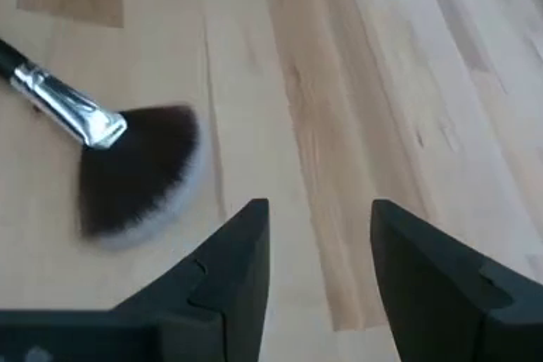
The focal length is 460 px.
Does the silver ferrule at (x=96, y=126) measure less than 3 centimeters from side to side? yes
Estimate the actual length of the silver ferrule at (x=96, y=126). Use cm. 4.5
